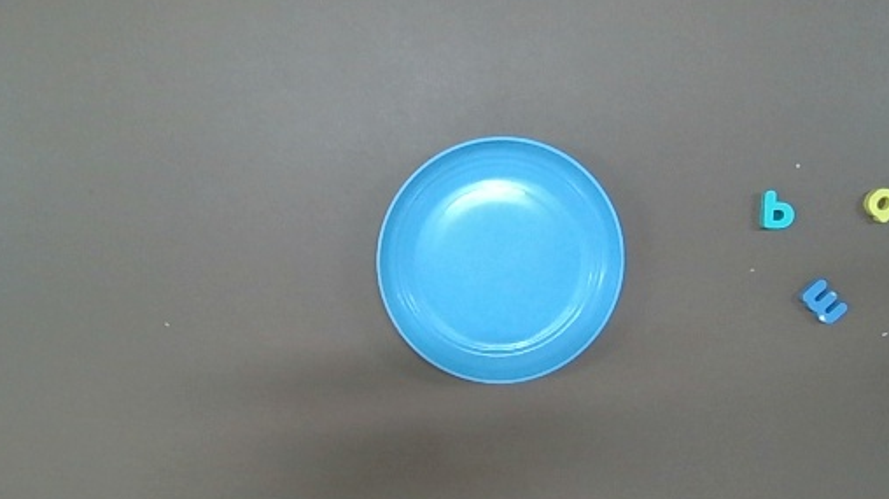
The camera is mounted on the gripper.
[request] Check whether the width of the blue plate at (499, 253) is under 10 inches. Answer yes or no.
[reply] Yes
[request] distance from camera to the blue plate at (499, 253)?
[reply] 21.9 inches
